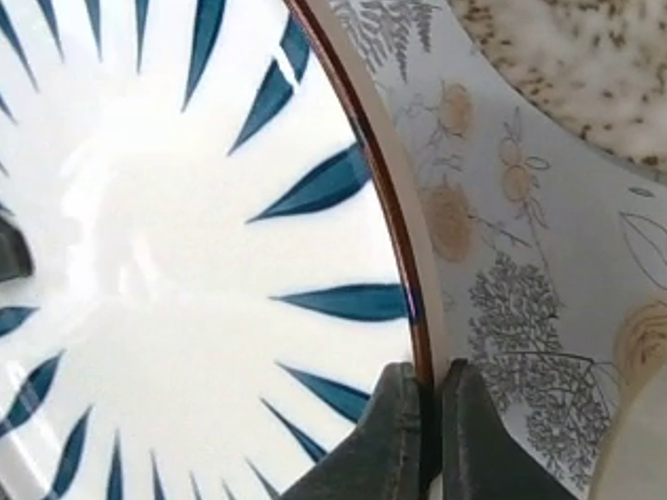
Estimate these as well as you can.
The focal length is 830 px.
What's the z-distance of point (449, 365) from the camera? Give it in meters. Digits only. 0.136
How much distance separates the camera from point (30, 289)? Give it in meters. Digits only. 0.245
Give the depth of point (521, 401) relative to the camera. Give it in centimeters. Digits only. 26.6
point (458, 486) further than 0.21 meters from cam No.
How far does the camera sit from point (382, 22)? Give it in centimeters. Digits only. 31.3
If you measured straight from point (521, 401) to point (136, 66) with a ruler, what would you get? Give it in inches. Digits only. 6.2
